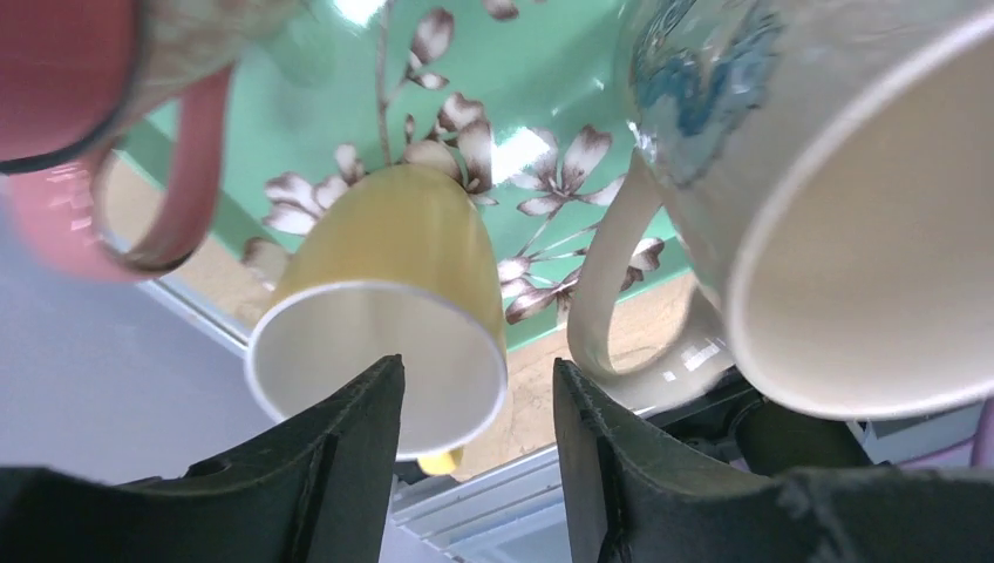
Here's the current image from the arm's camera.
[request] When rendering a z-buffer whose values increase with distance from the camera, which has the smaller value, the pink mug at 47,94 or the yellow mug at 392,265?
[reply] the pink mug
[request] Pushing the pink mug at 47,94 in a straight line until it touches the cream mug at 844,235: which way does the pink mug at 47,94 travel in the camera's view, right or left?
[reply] right
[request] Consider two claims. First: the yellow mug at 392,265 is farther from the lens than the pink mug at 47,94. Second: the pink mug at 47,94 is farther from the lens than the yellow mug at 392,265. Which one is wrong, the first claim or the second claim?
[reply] the second claim
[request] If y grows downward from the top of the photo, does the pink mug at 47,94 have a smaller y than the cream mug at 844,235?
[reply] yes
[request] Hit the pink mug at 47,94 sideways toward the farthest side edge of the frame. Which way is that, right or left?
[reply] right
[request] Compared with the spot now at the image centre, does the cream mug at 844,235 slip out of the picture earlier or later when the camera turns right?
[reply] later
